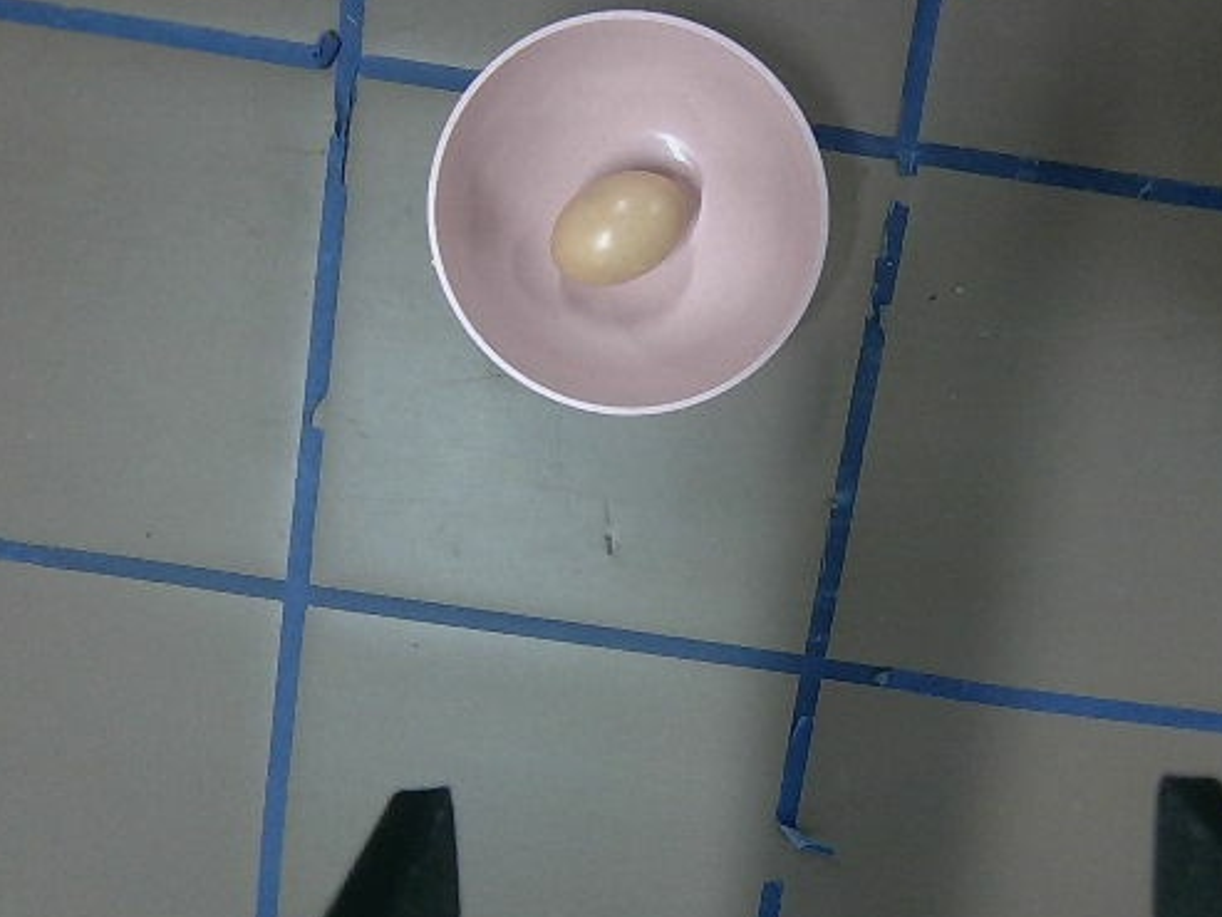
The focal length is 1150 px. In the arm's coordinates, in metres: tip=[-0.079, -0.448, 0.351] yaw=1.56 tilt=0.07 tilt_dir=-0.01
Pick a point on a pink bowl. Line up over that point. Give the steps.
Pink bowl: pixel (606, 90)
Where the gripper would land: (736, 389)
Gap right in the picture ≈ -0.053 m
Gap up in the picture ≈ 0.127 m
Picture right, in the arm's axes = (cos(yaw), sin(yaw)) = (cos(1.56), sin(1.56)) = (0.011, 1.000)
Picture up, in the arm's axes = (-sin(yaw), cos(yaw)) = (-1.000, 0.011)
Move = gap right · picture right + gap up · picture up = -0.053 · (0.011, 1.000) + 0.127 · (-1.000, 0.011) = (-0.128, -0.052) m
New position = tip + move = (-0.079, -0.448) + (-0.128, -0.052) = (-0.207, -0.500) m
Length of the move = √((-0.128)² + (-0.052)²) = 0.138 m
Lined up before moving (within 0.02 m)? 0.138 ≥ 0.02, so no
